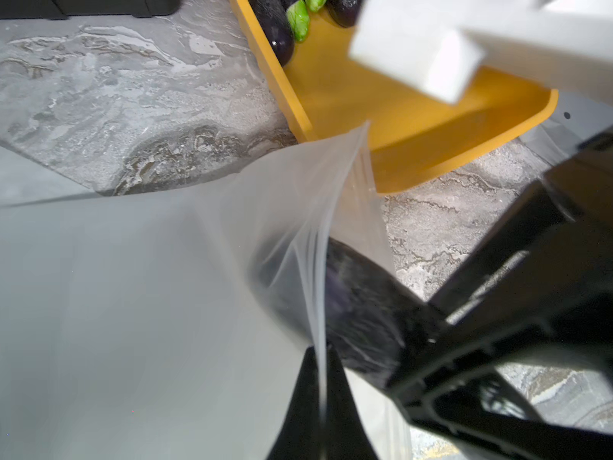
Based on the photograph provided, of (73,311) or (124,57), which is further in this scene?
(124,57)

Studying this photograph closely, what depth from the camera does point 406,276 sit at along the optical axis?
229 mm

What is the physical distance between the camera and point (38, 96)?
0.728 feet

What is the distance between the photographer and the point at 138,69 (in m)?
0.239

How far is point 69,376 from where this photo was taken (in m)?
0.182

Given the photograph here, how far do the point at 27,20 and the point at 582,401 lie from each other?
1.933 feet

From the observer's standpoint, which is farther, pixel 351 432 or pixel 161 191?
pixel 161 191

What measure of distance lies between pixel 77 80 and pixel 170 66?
0.244ft

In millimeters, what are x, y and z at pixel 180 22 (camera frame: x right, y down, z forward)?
(-124, -193, 255)

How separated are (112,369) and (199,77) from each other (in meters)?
0.232

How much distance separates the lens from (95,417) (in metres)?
0.179

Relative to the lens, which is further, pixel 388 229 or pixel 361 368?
pixel 388 229

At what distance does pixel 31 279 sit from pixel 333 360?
22.5 cm

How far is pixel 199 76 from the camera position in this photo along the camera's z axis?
9.65 inches

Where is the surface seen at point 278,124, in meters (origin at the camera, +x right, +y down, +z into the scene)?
(-0.026, -0.095, 0.245)

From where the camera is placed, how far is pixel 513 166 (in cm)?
27.3

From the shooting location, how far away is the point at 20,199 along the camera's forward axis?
20.3 centimetres

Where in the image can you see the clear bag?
(122,298)

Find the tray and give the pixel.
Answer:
(420, 119)
